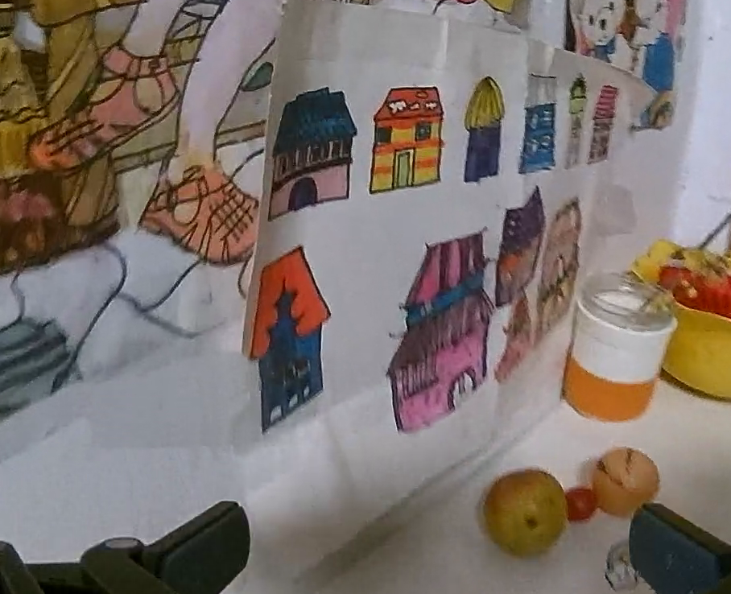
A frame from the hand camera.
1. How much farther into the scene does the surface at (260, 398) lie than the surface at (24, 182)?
roughly 0.096 meters
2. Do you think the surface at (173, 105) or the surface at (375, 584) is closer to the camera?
the surface at (173, 105)
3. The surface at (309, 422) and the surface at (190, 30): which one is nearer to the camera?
the surface at (190, 30)
